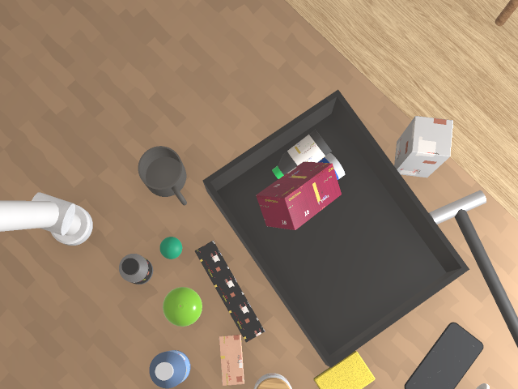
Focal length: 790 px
A straight line from the box seen at <229, 291> to the sponge seen at <346, 374> would be 0.26 metres long.
The image puts point <43, 114> at a depth of 1.57 metres.
Looking through the camera, the box seen at <229, 291> is about 1.48 metres away.
The mug seen at <163, 172> appears at a camera distance of 1.55 metres.
Looking at point <397, 146> and point <514, 202>, the one further back is point <514, 202>.
Point <344, 322> and point <462, 147> differ in depth, and the closer of them is point <344, 322>.
